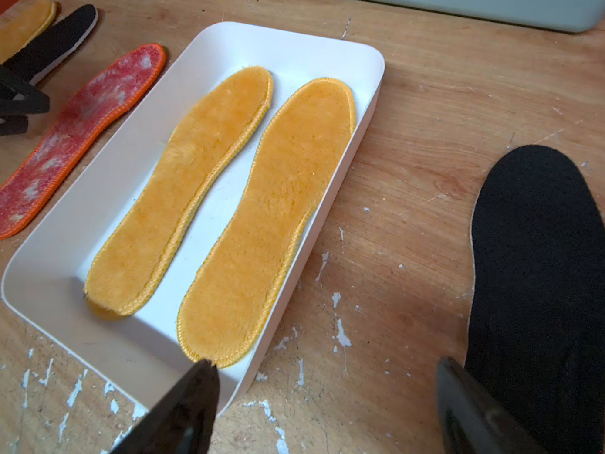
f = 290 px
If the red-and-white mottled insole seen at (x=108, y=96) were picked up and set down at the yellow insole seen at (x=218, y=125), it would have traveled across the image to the right.
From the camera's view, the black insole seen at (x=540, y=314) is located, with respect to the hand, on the right.
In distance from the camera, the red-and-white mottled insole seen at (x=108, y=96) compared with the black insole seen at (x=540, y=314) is farther.
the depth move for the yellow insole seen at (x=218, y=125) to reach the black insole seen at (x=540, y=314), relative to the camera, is closer
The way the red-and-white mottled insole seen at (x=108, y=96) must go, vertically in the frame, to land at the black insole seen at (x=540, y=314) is down.
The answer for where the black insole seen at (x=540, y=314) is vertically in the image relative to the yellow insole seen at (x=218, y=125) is down.
